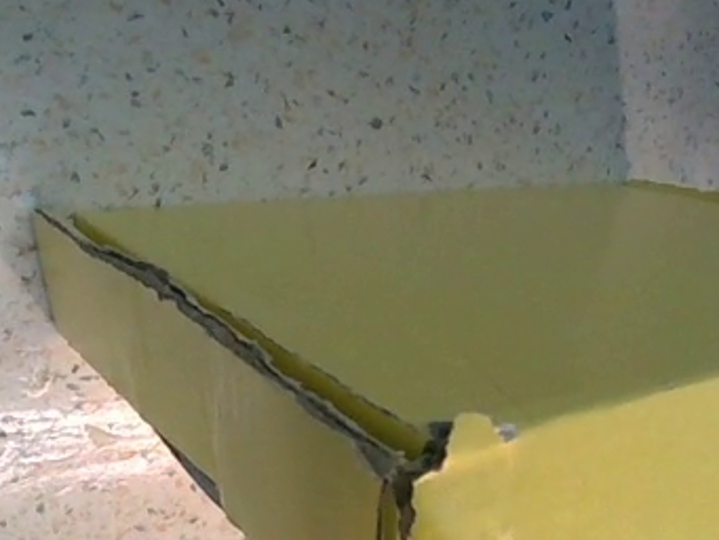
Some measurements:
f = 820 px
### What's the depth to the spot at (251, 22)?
20.4 cm

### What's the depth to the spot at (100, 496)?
20.8 cm

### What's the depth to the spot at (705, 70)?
30.8 cm

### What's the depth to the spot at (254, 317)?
11.7 cm

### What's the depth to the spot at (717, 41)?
30.8 cm

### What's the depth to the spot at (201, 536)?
22.7 cm

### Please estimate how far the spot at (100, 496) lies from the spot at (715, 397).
15.6 cm

